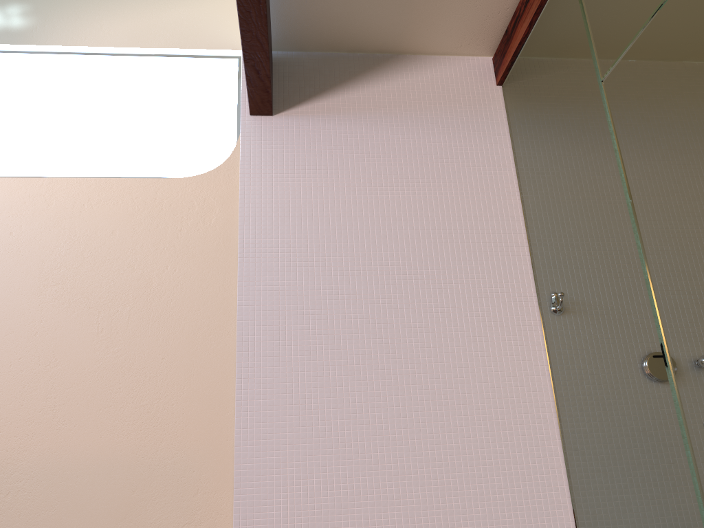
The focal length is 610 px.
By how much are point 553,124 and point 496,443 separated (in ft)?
3.56

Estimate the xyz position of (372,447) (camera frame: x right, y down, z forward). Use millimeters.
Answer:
(66, 517, 1973)

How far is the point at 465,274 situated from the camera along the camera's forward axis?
221 cm

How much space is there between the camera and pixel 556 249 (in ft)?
6.66

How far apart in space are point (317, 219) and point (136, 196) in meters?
0.66

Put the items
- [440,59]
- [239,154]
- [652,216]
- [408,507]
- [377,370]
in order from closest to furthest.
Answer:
[652,216] → [408,507] → [377,370] → [239,154] → [440,59]

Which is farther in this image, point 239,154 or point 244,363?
point 239,154

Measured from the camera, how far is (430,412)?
2.03 metres

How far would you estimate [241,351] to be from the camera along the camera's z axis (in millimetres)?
2034

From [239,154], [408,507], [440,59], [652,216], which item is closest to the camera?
[652,216]

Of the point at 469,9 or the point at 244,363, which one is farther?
the point at 469,9

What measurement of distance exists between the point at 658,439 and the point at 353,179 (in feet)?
4.46

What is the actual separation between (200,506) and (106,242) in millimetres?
955

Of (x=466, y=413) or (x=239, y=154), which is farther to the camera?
(x=239, y=154)

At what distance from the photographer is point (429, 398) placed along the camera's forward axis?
6.70 feet

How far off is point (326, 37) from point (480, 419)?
5.28ft

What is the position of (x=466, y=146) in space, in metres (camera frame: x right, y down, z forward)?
(0.45, -0.56, 2.42)

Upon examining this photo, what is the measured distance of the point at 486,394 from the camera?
2.06 m

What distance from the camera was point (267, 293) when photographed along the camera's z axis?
6.94ft

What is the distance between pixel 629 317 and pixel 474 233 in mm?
778

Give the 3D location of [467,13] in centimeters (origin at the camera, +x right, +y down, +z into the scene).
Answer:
(45, -107, 237)

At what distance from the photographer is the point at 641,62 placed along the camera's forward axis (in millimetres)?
1542

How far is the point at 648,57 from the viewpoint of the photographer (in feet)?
4.96
